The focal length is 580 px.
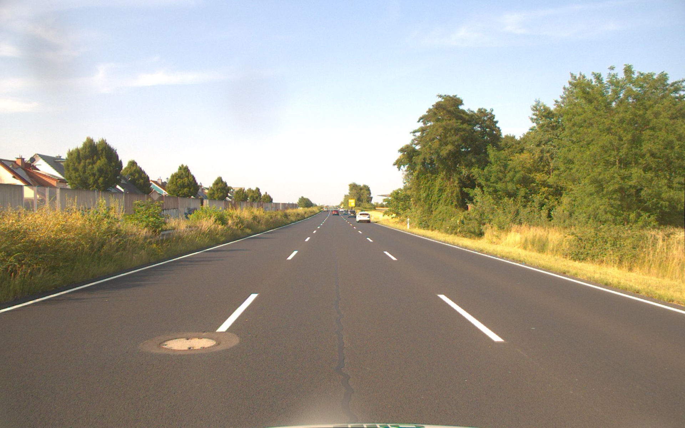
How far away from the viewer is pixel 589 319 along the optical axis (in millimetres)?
8536

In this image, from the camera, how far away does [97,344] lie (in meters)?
6.69

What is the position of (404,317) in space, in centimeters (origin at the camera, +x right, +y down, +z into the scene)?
(82, 151, 851)

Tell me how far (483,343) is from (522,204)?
36.1 meters

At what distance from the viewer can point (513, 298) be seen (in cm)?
1049

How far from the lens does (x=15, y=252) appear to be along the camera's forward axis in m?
10.5

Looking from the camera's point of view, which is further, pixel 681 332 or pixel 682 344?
pixel 681 332

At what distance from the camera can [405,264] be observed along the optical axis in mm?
17101

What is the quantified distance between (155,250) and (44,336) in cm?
1163

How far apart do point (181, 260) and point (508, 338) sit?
1281 cm

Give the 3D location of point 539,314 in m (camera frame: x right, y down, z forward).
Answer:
(2.96, 1.53, 8.90)

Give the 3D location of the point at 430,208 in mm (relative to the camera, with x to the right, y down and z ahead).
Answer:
(7862, -159, 54926)

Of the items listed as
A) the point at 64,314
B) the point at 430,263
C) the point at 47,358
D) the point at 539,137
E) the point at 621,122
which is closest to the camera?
the point at 47,358

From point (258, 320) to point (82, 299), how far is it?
3.85 meters

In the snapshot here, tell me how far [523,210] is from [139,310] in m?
35.9

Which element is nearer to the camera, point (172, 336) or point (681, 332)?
point (172, 336)

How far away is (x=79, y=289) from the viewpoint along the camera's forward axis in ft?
36.6

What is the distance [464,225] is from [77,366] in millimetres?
38552

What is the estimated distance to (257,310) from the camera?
8.99 m

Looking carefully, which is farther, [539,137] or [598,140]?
[539,137]

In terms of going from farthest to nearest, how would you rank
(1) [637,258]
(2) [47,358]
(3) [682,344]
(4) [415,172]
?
(4) [415,172]
(1) [637,258]
(3) [682,344]
(2) [47,358]

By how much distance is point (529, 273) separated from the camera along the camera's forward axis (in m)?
14.9

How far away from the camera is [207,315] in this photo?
8563mm
